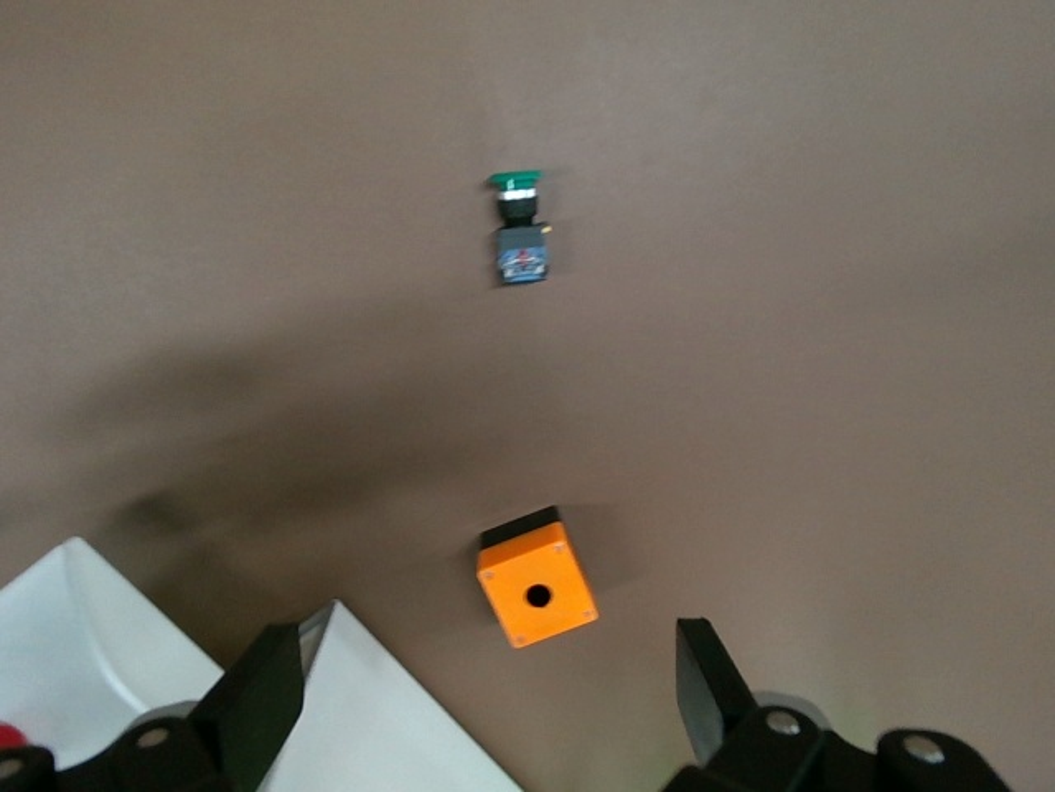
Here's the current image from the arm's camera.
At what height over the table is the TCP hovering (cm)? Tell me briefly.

The drop is 35.9 cm.

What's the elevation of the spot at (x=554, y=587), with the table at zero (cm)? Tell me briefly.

Its height is 6.2 cm.

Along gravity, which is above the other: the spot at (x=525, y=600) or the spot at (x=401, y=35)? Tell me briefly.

The spot at (x=525, y=600) is higher.

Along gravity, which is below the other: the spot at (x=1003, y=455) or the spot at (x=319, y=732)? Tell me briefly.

It's the spot at (x=1003, y=455).

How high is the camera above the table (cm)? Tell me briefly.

The camera is at 49.9 cm.

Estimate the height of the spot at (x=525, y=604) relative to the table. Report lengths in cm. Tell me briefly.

Its height is 6.2 cm.

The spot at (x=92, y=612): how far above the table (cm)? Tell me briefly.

Its height is 17.2 cm.

